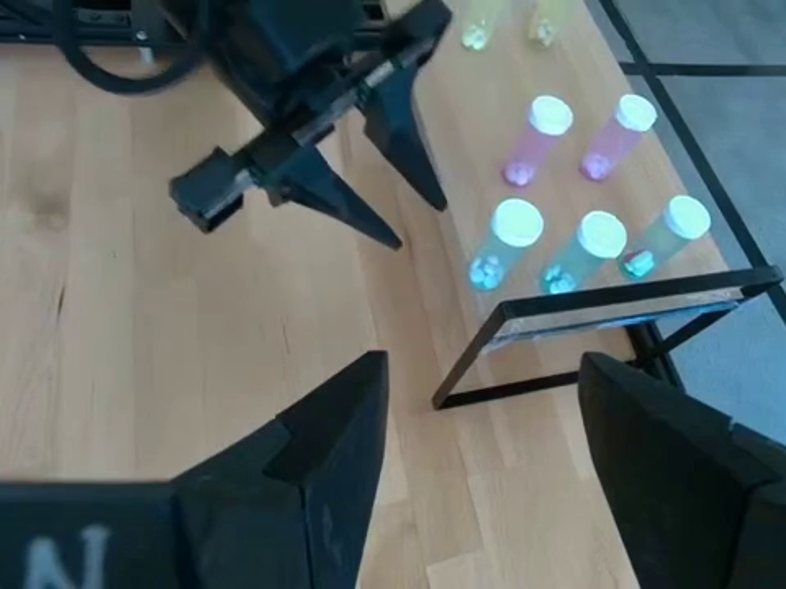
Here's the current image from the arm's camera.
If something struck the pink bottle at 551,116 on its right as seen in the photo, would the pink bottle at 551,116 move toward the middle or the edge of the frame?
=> the middle
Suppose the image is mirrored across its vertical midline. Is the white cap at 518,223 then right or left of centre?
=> left
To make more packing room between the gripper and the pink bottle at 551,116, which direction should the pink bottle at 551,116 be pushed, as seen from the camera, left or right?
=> right
